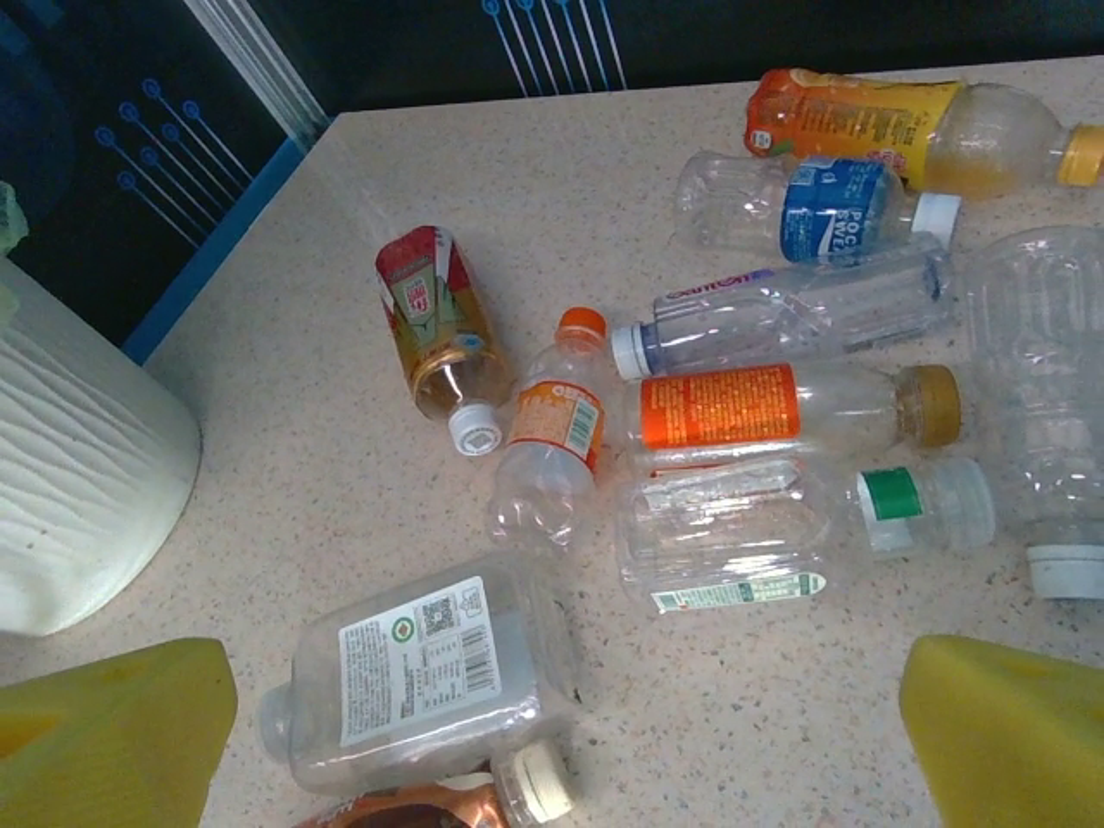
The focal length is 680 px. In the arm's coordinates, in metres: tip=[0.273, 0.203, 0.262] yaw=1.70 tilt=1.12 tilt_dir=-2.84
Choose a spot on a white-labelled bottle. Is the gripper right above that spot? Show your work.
White-labelled bottle: at (414, 682)
Where the gripper would land: below the picture
Error right in the picture ≈ -0.145 m
Error up in the picture ≈ 0.061 m
Picture right, in the arm's axes = (cos(yaw), sin(yaw)) = (cos(1.70), sin(1.70)) = (-0.129, 0.992)
Picture up, in the arm's axes = (-sin(yaw), cos(yaw)) = (-0.992, -0.129)
Move = error right × picture right + error up × picture up = -0.145 × (-0.129, 0.992) + 0.061 × (-0.992, -0.129) = (-0.042, -0.152) m
Goal = tip + move = (0.273, 0.203) + (-0.042, -0.152) = (0.231, 0.051) m
Distance to move = √((-0.042)² + (-0.152)²) = 0.158 m
Lined up (within 0.02 m)? 0.158 ≥ 0.02, so no
